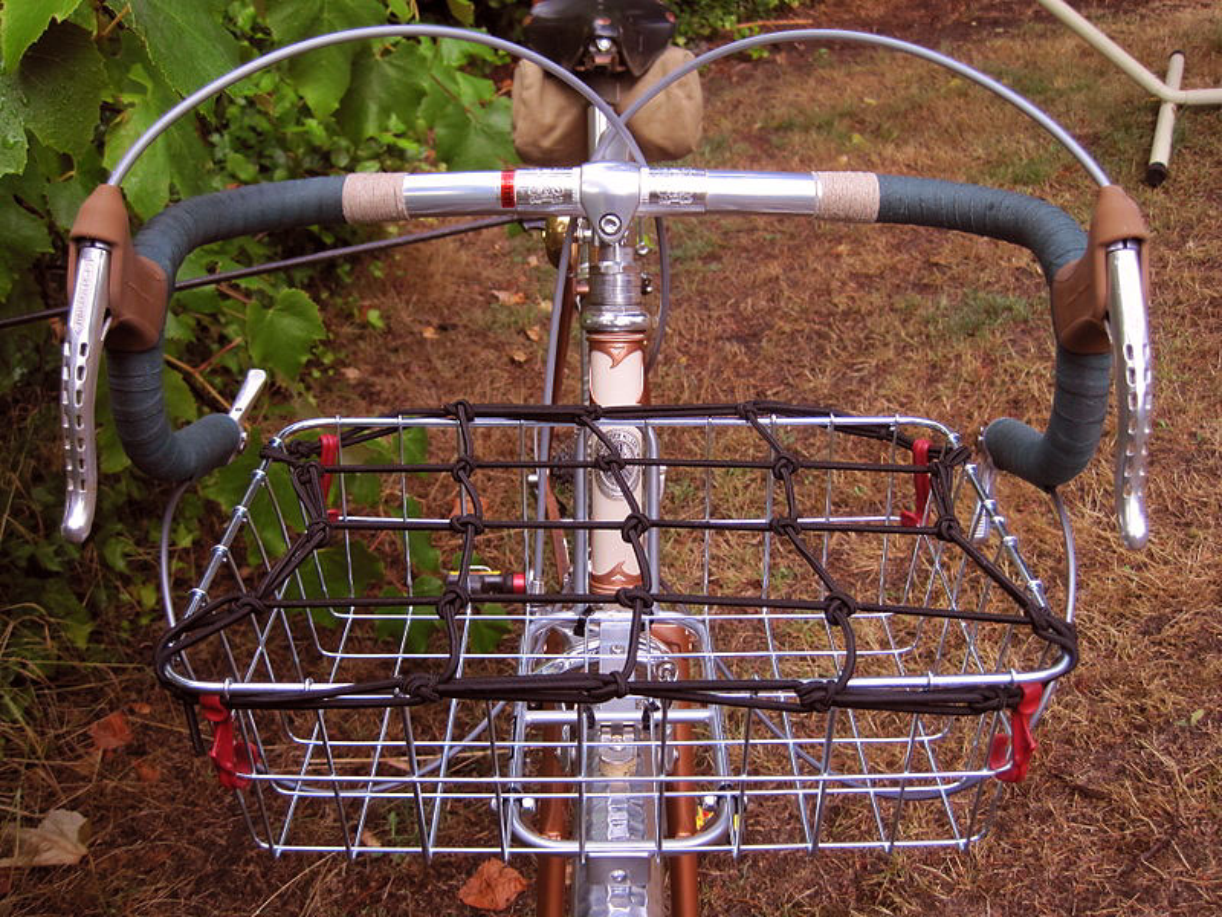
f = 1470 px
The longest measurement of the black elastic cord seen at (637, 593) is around 34.2cm.
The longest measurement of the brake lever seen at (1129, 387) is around 11.5cm.
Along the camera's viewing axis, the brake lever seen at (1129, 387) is 54.7cm out.
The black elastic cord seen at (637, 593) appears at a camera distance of 56.5cm.
